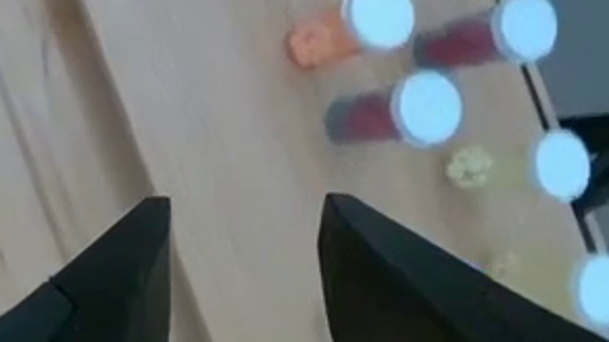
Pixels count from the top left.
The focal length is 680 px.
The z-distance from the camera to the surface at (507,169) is 13.7 in.
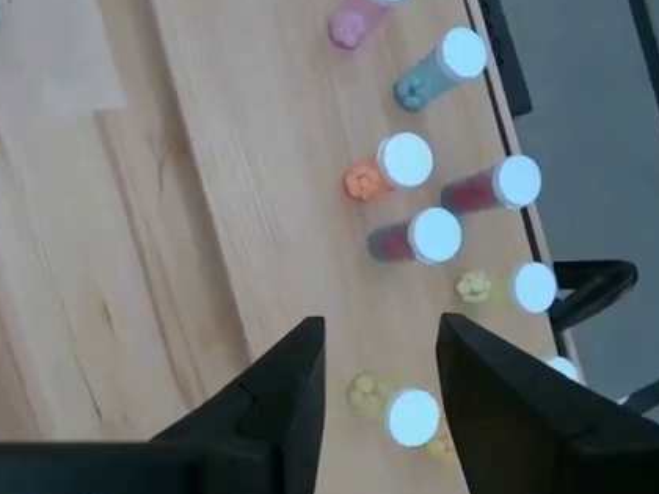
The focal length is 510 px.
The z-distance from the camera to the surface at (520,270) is 10.3 in.
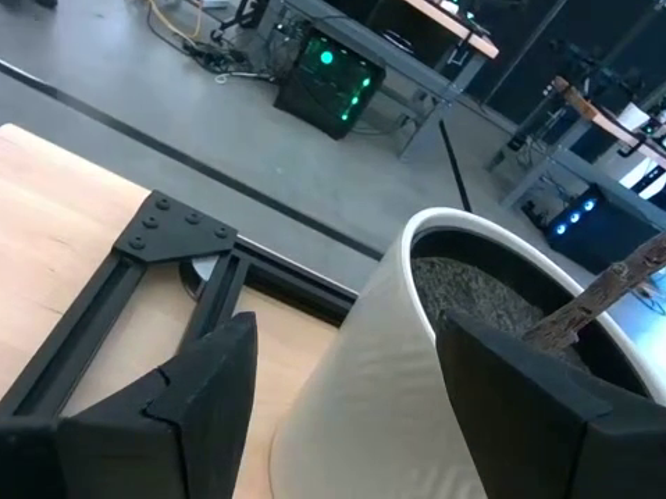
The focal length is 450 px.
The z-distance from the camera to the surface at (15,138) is 11.2 in.
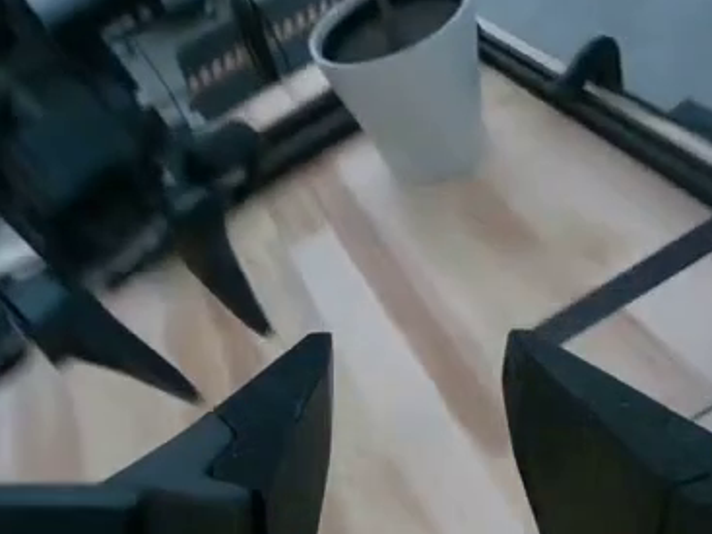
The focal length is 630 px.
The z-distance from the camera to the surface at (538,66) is 23.2 in.
